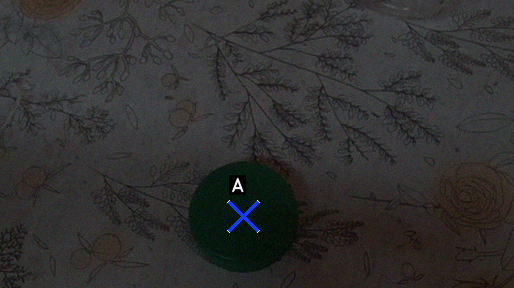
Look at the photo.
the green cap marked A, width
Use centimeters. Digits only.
4.0
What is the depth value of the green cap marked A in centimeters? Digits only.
17.1
